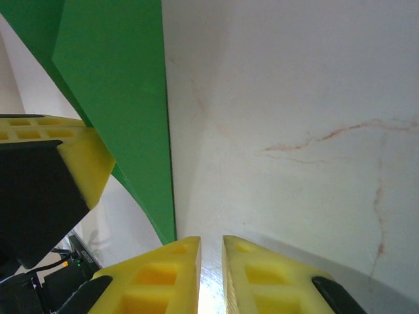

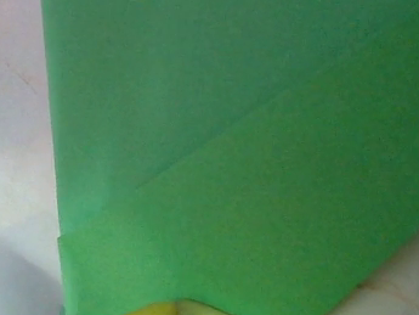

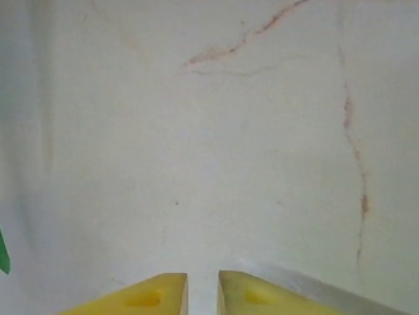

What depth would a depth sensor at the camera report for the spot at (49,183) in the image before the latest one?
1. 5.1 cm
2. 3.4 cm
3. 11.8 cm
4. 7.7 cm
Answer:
3.
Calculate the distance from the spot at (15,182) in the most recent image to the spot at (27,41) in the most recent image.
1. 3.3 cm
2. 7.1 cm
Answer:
2.
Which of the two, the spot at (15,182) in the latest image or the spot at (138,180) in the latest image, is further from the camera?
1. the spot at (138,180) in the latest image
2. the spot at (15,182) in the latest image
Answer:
2.
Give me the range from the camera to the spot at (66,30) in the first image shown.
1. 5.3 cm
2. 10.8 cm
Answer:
2.
